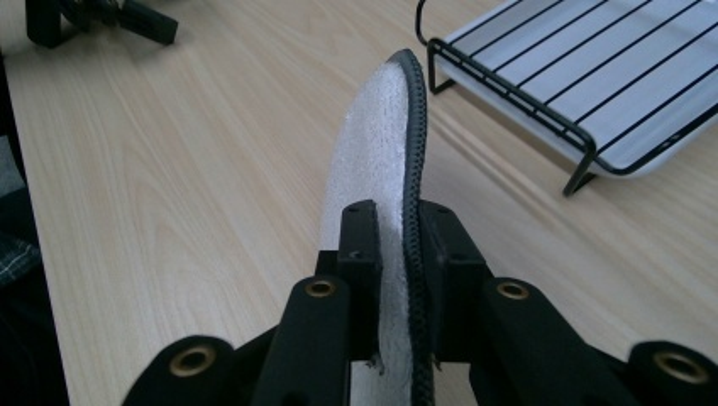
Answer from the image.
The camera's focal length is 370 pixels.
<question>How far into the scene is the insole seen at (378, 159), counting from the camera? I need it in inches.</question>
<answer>5.1 inches.</answer>
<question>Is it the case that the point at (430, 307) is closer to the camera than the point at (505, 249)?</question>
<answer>Yes.</answer>
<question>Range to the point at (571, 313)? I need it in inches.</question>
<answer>6.4 inches.</answer>
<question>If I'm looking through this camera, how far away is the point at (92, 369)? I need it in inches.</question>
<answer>7.2 inches.</answer>
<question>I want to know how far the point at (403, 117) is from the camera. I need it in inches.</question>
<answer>5.0 inches.</answer>
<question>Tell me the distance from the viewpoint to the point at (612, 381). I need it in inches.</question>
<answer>1.9 inches.</answer>
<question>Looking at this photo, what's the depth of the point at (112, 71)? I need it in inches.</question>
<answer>12.6 inches.</answer>
